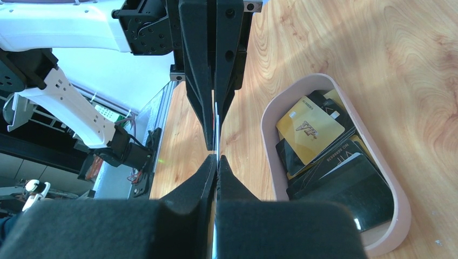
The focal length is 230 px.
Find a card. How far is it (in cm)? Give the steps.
Position in the image: (307, 127)
Opposite edges: (291, 146), (325, 112)
Size in the image = √((325 - 291)² + (146 - 112)²) = 48 px
Real size ≈ 5.3 cm
Distance = focal length · real size / size in the image = 230 · 5.3 / 48 = 25.4 cm
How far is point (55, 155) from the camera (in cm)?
384.8
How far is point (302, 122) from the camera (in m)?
0.276
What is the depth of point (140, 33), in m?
0.277
